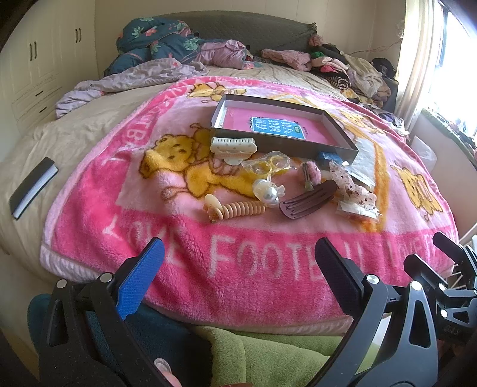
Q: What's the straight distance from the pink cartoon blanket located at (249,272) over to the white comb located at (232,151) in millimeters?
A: About 189 mm.
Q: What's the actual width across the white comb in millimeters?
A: About 45 mm.
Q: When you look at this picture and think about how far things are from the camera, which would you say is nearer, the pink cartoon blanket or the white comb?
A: The pink cartoon blanket.
